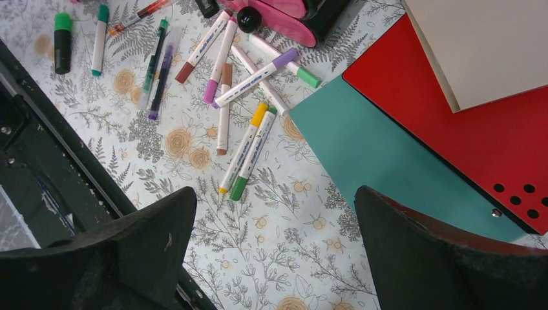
Q: gripper pushed 2.9 inches where it points... still short of the green marker at 269,117? Format: JSON
A: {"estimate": true}
